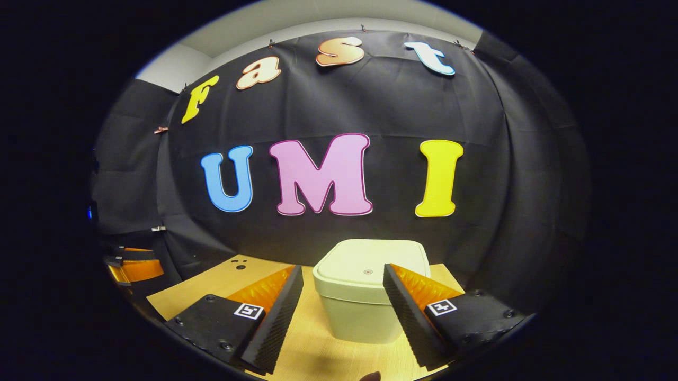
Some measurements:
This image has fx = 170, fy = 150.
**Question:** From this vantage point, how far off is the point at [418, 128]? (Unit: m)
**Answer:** 0.473

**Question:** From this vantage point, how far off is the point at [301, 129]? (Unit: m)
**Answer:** 0.537

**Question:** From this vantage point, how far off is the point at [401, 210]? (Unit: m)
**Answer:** 0.556

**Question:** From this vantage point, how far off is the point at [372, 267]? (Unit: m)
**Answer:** 0.273

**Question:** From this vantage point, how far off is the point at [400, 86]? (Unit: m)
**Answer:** 0.448

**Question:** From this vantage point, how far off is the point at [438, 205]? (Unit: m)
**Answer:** 0.526

